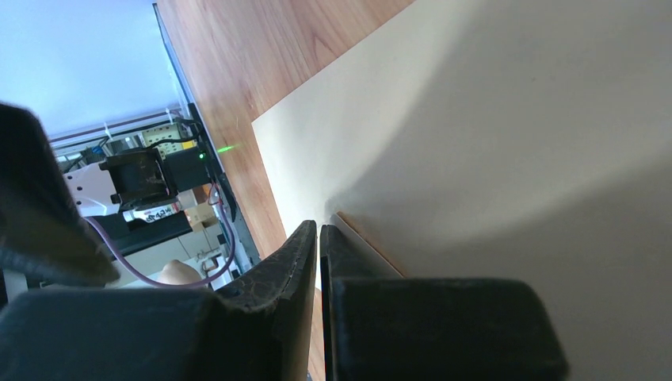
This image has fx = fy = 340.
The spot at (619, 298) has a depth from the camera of 5.1cm.
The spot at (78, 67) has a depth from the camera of 63.7cm.
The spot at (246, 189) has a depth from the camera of 35.5cm.
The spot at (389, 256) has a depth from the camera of 11.4cm.
